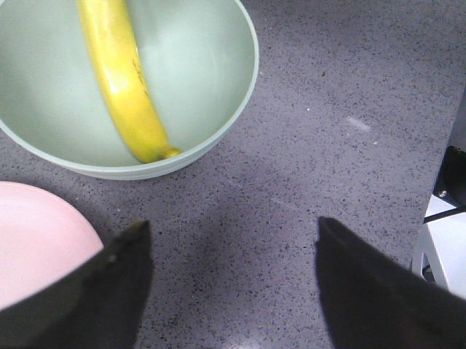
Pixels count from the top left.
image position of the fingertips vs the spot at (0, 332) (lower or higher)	higher
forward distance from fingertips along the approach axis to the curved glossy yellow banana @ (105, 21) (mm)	206
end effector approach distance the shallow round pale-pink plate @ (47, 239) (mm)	151
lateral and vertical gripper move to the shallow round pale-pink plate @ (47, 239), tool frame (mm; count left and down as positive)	+145, +88
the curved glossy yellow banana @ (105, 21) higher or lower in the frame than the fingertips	higher
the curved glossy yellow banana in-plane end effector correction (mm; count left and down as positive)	+96, -74
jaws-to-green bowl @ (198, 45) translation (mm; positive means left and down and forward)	+29, -54, +260
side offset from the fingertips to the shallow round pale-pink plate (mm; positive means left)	+145
